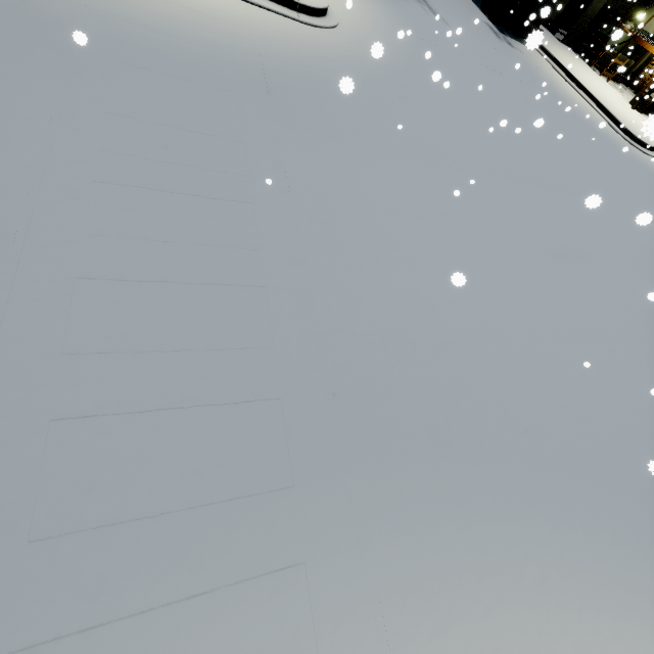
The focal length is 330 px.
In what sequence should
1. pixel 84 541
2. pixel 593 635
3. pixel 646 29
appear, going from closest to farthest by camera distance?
1. pixel 84 541
2. pixel 593 635
3. pixel 646 29

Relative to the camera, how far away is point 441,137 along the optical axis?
8031mm

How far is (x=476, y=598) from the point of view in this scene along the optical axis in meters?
3.03

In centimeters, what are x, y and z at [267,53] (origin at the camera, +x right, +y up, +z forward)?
(-128, 586, 701)

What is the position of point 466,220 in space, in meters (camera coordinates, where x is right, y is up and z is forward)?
(2.75, 2.10, 6.44)

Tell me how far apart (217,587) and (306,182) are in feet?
16.8

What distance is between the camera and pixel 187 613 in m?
2.32

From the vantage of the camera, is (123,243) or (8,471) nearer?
(8,471)

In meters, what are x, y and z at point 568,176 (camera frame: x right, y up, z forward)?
(7.33, 4.57, 9.91)

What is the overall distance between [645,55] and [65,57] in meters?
37.6

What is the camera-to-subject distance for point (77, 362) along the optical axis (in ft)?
9.34

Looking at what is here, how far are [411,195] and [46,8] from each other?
660 cm

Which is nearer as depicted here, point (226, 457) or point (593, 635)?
point (226, 457)

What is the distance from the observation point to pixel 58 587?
2168 mm

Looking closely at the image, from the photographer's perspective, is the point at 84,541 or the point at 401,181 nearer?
the point at 84,541

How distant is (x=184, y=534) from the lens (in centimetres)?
253

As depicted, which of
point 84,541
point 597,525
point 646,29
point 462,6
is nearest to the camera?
point 84,541

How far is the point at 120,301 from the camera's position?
3250 mm

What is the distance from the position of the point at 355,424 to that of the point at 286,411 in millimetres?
755

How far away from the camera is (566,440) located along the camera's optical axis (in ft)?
14.5

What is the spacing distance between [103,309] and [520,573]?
488 centimetres

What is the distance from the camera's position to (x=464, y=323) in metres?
4.90

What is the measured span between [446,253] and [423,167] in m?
2.50
